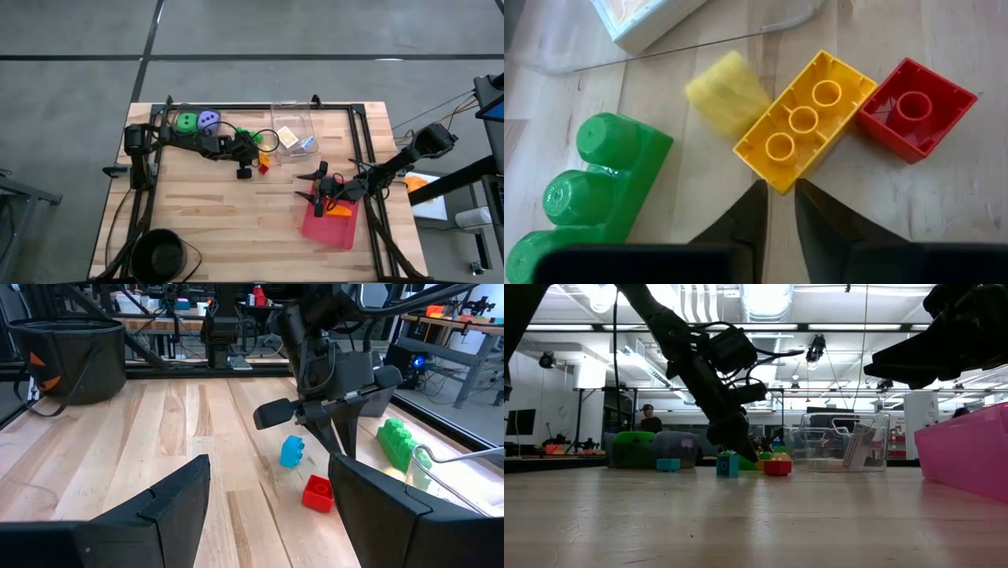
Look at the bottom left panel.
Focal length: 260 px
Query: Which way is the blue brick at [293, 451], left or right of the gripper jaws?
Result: right
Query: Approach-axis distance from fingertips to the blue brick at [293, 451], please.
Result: 20.8 centimetres
